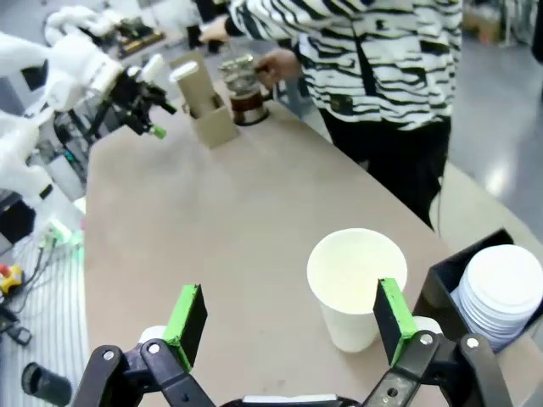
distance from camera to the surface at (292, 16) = 42.2 centimeters
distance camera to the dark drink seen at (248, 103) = 74.8 centimeters
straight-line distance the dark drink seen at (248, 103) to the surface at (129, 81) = 30.0 centimeters
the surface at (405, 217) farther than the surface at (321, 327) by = 9.0 centimeters
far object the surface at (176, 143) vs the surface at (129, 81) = the surface at (176, 143)
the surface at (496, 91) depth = 223.1 centimeters
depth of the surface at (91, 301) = 50.1 centimeters
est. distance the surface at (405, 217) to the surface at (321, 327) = 23.3 centimeters
